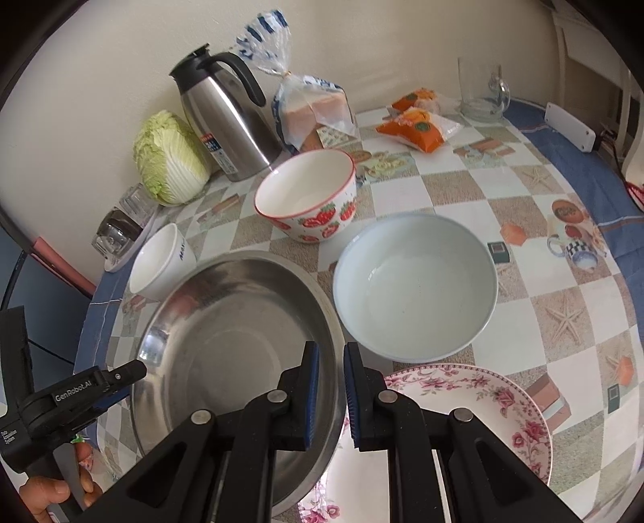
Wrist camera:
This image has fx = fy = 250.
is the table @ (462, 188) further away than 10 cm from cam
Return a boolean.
True
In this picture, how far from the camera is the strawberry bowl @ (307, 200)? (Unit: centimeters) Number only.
30.8
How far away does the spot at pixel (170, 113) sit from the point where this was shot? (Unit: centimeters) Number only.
32.8
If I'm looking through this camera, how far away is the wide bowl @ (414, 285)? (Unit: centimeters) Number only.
19.6
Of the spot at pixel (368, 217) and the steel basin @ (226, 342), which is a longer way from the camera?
spot at pixel (368, 217)
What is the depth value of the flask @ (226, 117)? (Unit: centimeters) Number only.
32.8
